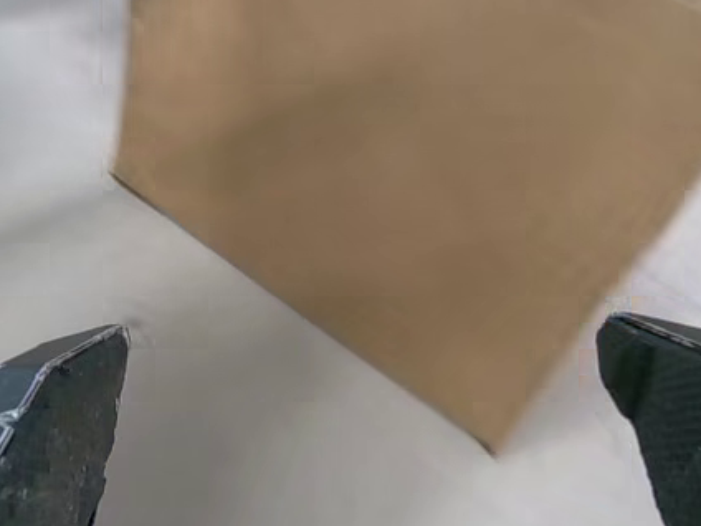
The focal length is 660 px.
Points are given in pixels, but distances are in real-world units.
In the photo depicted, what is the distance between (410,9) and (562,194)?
6.7 cm

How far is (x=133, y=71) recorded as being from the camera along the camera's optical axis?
249 millimetres

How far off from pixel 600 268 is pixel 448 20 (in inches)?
3.17

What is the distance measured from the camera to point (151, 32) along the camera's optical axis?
236mm

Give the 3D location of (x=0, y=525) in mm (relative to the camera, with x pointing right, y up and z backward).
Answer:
(-34, -25, -60)

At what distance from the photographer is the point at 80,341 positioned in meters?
0.086

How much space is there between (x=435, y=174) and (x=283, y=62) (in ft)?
0.205

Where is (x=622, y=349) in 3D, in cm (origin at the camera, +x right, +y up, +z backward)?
(4.0, -1.3, -9.9)

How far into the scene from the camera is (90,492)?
8.2 centimetres

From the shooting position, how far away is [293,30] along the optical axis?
0.205 metres

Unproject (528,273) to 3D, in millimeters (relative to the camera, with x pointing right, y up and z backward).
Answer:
(52, -3, -196)

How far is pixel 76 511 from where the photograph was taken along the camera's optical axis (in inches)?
3.03

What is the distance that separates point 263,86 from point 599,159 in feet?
0.358

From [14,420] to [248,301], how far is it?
0.187 meters

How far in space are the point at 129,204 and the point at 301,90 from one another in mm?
105

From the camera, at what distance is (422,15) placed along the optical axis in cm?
18.4

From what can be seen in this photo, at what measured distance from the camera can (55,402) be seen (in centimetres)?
7.3

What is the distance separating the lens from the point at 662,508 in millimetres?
90
